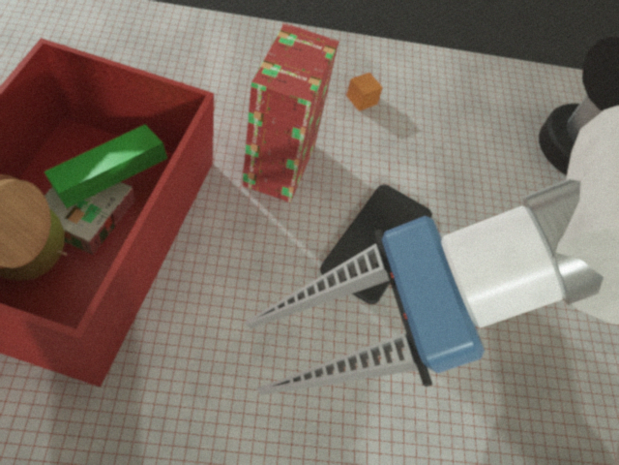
In this picture, how far from the camera is the box seen at x=286, y=110? Answer in a sentence.
Looking through the camera, the box seen at x=286, y=110 is about 63.0 cm away.
What's the camera's distance to the block seen at x=364, y=91? Answer in a sentence.
The block seen at x=364, y=91 appears at a camera distance of 82.9 cm.
If you measured straight from the surface at x=132, y=428 to the box seen at x=286, y=110 with a ruler, what would you get? Answer in a sentence.
From the surface at x=132, y=428 to the box seen at x=286, y=110 it is 34.3 cm.
Is the surface at x=60, y=362 further away from the camera than the surface at x=421, y=324?
Yes
In this picture, how far from the camera is the surface at x=265, y=72? Answer in a sentence.
From where the picture was taken, the surface at x=265, y=72 is about 62.4 cm away.
The surface at x=397, y=326 and the surface at x=132, y=428: which of them is farther from the lens? Answer in a sentence.
Of the pair the surface at x=397, y=326 and the surface at x=132, y=428, the one farther out is the surface at x=397, y=326.
